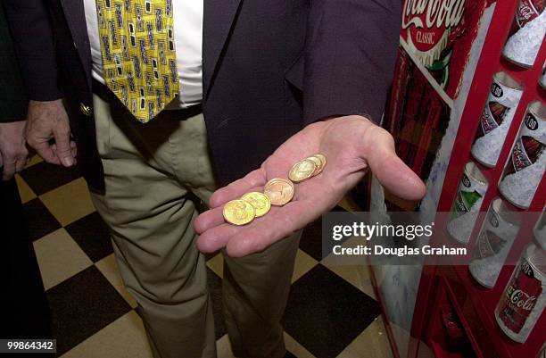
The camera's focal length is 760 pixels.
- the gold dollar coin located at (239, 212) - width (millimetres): 26
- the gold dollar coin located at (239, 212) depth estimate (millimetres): 612
